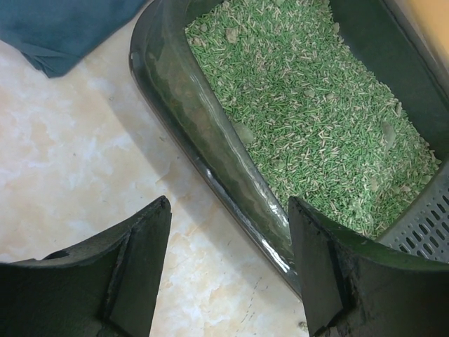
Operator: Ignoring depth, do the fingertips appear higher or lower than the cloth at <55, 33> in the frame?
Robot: lower
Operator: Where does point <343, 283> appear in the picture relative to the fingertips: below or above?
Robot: below
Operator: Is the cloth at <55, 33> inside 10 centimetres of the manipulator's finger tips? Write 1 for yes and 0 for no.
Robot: 0
